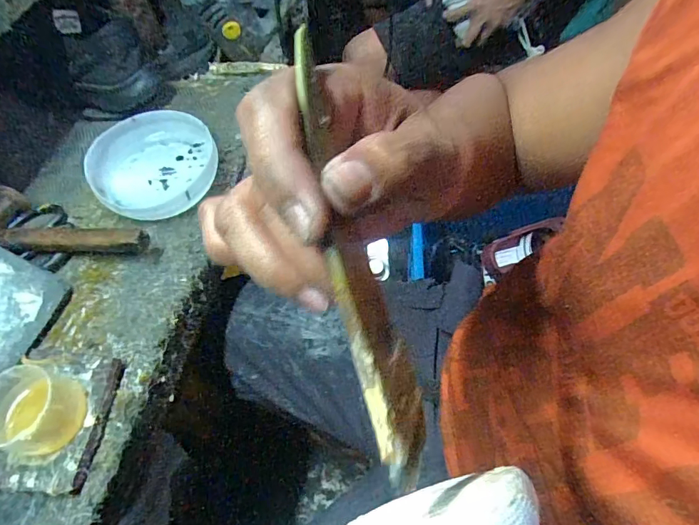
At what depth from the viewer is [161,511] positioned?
15.59 inches

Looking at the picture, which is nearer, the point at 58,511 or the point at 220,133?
the point at 58,511

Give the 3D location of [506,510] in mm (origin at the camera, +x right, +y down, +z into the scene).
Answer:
(51, 81, 144)

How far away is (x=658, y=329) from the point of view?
0.23m

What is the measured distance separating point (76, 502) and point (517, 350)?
1.274 feet

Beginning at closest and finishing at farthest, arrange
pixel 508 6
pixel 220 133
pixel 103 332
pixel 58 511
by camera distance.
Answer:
pixel 58 511
pixel 103 332
pixel 220 133
pixel 508 6

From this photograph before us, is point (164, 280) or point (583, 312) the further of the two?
point (164, 280)

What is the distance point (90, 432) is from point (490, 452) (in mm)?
341

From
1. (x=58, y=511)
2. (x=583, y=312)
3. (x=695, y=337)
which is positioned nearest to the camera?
(x=695, y=337)

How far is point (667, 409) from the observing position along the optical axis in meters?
0.23

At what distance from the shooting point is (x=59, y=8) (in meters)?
0.59

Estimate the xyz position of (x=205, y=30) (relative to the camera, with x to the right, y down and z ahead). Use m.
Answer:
(-0.212, -0.341, 0.647)

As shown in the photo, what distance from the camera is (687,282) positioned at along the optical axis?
0.21m

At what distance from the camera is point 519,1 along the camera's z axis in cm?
75.7

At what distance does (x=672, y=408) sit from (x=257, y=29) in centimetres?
68.8

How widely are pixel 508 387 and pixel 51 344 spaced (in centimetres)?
43.4

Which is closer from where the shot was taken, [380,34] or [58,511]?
[58,511]

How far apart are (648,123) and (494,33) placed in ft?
2.17

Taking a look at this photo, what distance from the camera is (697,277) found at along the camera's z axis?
0.672 ft

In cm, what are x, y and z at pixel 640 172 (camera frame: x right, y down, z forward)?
(15.7, -4.8, 23.9)

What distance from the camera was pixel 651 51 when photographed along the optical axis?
238 millimetres

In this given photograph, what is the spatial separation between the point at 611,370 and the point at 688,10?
0.20 m

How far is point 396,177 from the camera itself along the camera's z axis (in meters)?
0.14
